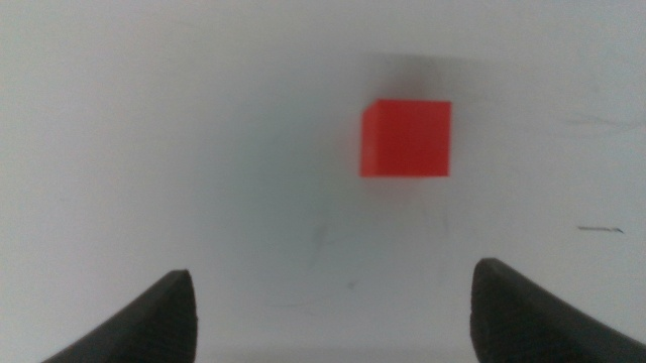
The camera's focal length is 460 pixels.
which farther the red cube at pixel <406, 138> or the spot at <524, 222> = The spot at <524, 222>
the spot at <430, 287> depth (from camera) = 32.9 cm
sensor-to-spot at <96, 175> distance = 30.7 cm
